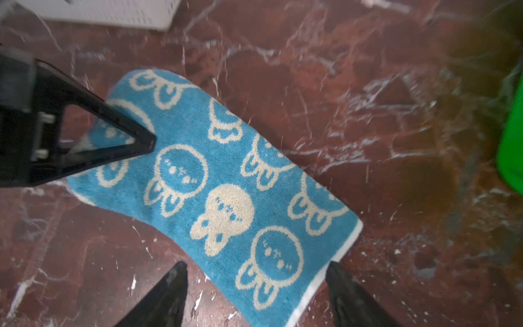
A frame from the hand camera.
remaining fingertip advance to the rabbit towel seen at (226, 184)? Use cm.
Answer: Only counting the approach direction, the rabbit towel seen at (226, 184) is forward of the fingertip plane by 9.4 cm.
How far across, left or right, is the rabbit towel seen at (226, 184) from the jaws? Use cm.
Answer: Laterally, the rabbit towel seen at (226, 184) lies away from the gripper tips by 2.6 cm left.
